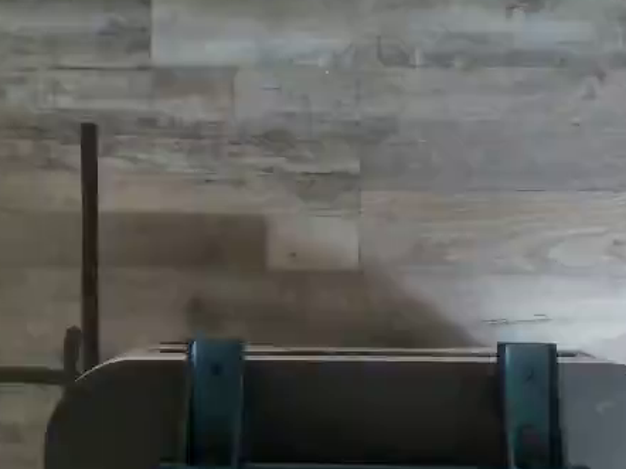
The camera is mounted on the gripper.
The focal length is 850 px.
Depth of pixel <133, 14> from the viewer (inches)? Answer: 39.3 inches
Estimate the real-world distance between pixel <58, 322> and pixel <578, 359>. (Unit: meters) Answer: 0.609 meters
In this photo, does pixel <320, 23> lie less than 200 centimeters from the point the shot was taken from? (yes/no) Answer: yes
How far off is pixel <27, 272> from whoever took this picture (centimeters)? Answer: 100.3 centimeters
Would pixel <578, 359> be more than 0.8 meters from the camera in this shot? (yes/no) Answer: no
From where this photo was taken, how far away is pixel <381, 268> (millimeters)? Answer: 989 millimeters
